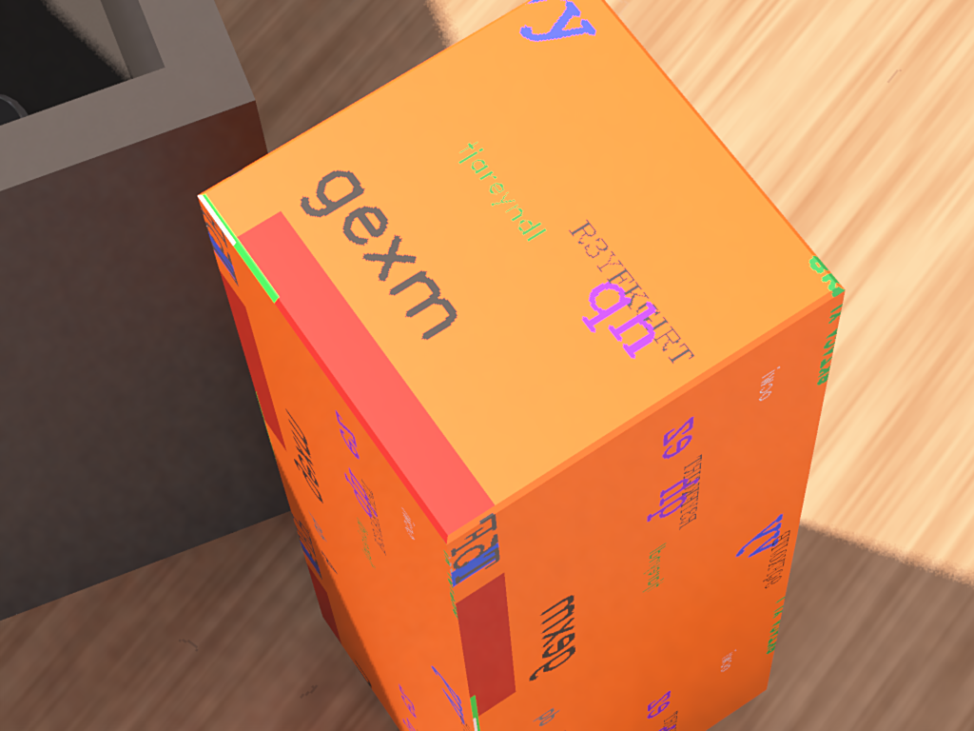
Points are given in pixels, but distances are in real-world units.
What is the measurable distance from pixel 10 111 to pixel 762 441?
0.864 ft

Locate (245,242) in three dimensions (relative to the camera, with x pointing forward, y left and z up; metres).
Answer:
(0.379, 0.036, 0.019)

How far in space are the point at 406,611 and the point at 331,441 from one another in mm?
45

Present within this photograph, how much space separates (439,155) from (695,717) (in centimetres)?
18.6

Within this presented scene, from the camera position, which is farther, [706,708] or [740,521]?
[706,708]

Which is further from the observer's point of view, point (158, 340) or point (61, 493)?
point (61, 493)

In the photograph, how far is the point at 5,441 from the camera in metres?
0.488

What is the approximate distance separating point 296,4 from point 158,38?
20.7cm

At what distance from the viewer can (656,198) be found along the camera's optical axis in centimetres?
37.9

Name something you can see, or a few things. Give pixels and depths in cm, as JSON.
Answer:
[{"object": "box", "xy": [535, 382], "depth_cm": 36.7}]

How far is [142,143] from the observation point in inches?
16.37

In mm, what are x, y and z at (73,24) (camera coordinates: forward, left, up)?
(624, 102, 84)

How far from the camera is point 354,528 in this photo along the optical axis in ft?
1.423

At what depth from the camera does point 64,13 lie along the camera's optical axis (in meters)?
0.625

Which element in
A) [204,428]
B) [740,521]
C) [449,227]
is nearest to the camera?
[449,227]

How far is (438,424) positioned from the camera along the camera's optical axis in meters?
0.365

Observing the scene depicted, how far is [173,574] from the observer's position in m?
0.564

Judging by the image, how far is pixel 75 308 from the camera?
0.454m
